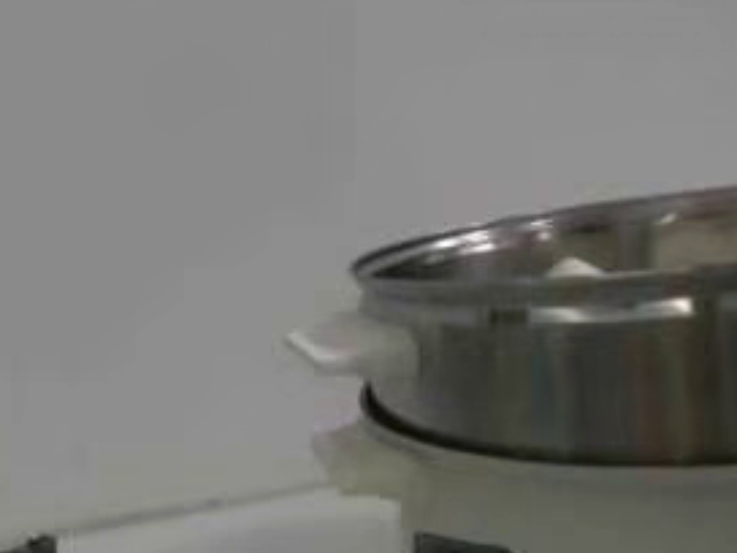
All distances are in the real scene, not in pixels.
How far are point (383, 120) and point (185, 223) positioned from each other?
0.183m

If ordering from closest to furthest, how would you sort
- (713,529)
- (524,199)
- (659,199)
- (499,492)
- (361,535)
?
(713,529), (499,492), (659,199), (361,535), (524,199)

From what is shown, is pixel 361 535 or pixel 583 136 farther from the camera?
pixel 583 136

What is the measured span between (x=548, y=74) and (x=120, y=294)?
0.398 metres

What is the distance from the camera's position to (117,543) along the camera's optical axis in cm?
69.0

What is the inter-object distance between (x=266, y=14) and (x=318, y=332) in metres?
0.374

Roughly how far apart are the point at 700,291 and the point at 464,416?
10.3 cm

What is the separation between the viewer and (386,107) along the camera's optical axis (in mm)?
757

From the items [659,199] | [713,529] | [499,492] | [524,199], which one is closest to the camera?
[713,529]

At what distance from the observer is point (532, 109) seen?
0.793 metres

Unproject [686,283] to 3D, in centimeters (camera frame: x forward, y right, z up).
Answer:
(33.4, 10.7, -0.3)

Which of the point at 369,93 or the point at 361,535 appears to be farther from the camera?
the point at 369,93

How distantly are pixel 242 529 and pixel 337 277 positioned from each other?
0.734ft

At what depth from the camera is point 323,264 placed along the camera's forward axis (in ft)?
2.492

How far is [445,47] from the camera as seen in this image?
76.5 cm

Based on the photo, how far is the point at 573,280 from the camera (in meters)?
0.345

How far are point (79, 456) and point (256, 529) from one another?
16.4cm

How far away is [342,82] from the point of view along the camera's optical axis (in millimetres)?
744

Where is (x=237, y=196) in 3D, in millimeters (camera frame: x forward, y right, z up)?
(732, -109, 65)

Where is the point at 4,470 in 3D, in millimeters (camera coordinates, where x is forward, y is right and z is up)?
(702, -306, -163)

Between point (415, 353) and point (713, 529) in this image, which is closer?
point (713, 529)

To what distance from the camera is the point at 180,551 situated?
2.179ft

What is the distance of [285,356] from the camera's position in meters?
0.761
